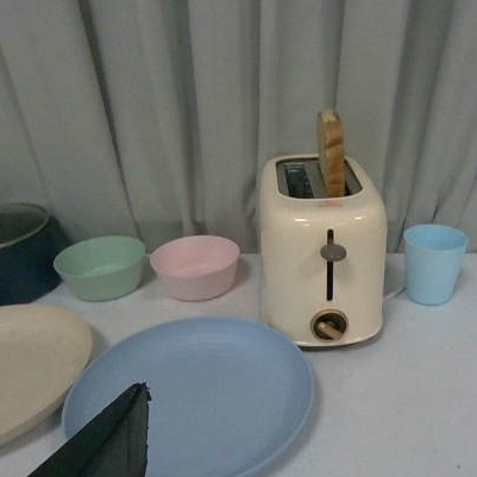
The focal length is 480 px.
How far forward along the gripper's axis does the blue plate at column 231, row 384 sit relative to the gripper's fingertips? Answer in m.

0.281

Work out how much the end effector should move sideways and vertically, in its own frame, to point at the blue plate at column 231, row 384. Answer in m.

left 0.061, then down 0.257

